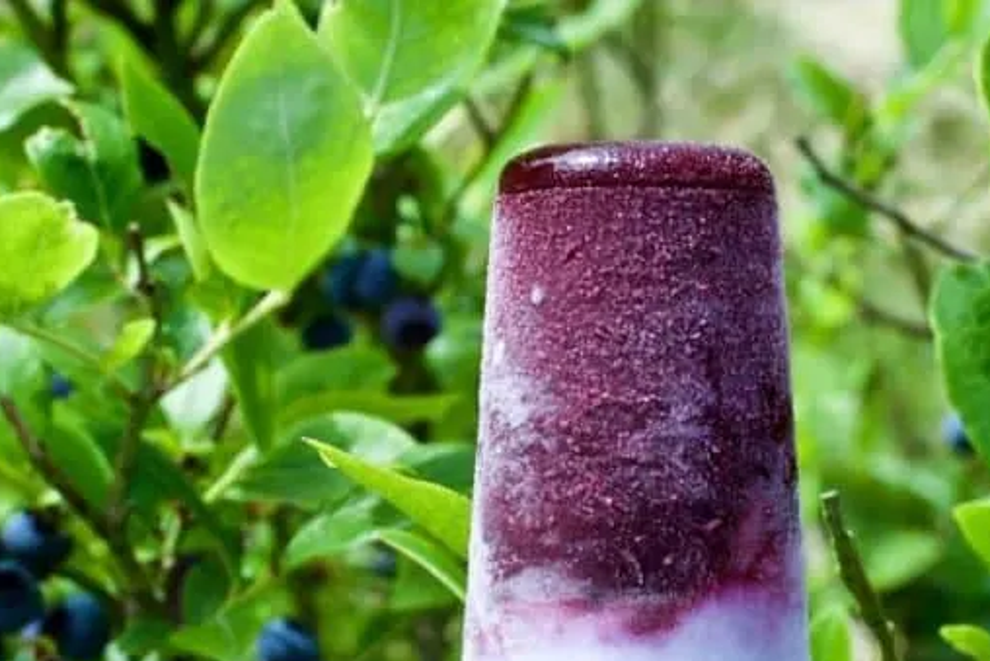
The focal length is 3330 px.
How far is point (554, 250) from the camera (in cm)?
37.1
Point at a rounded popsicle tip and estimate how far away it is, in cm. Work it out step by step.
Position in the image: (636, 168)
Opposite edges: (501, 172), (766, 166)
Apparent span = √((766 - 501)² + (172 - 166)²) = 265 px
Physical span ≈ 2.9 cm
Distance = focal length · physical span / apparent span = 3330 · 2.9 / 265 = 36.4 cm
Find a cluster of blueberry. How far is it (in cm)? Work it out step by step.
Position in the image: (371, 299)
Opposite edges: (326, 295), (441, 316)
Apparent span = √((441 - 326)² + (316 - 295)²) = 117 px
Physical span ≈ 2.1 cm
Distance = focal length · physical span / apparent span = 3330 · 2.1 / 117 = 59.8 cm
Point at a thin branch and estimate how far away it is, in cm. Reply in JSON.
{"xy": [864, 593], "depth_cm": 42.8}
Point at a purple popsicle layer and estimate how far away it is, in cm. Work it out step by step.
Position in the image: (634, 387)
Opposite edges: (630, 632), (638, 145)
Apparent span = √((638 - 630)² + (632 - 145)²) = 487 px
Physical span ≈ 5.4 cm
Distance = focal length · physical span / apparent span = 3330 · 5.4 / 487 = 36.9 cm
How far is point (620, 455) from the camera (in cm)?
36.8
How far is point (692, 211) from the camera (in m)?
0.368
